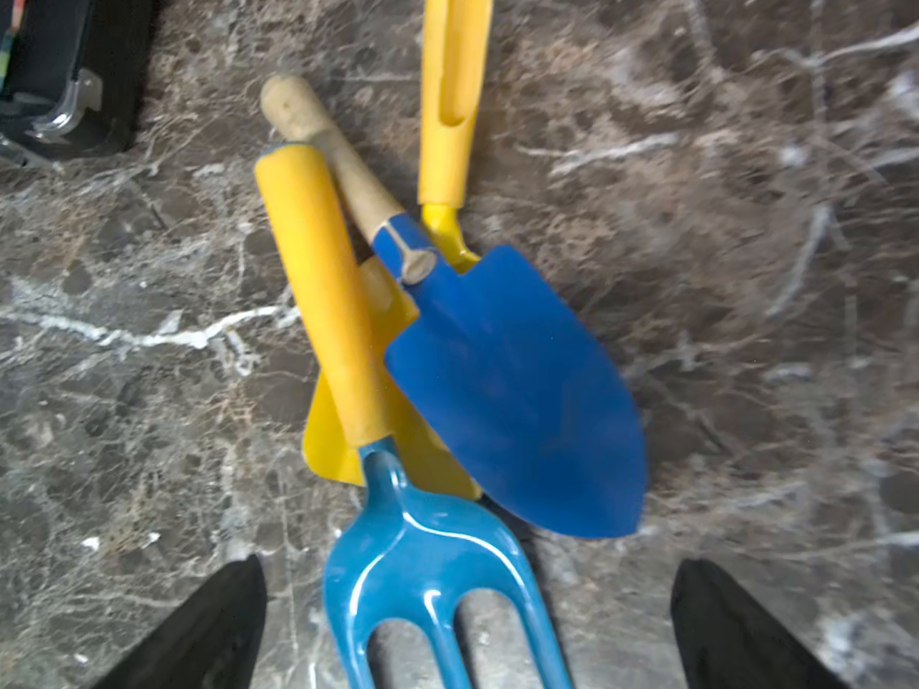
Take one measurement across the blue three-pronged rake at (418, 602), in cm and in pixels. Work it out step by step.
True size ~ 7.2 cm
Opposite edges: (332, 632), (529, 564)
Apparent size = sqrt((529 - 332)**2 + (632 - 564)**2) = 208 px
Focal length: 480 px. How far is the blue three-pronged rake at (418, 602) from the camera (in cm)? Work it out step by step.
Distance = focal length * true size / apparent size = 480 * 7.2 / 208 = 16.6 cm
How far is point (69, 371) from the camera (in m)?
0.22
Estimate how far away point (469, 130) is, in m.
0.17
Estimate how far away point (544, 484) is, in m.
0.15
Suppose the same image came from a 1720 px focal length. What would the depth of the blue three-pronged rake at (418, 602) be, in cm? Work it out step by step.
Distance = focal length * true size / apparent size = 1720 * 7.2 / 208 = 59.5 cm
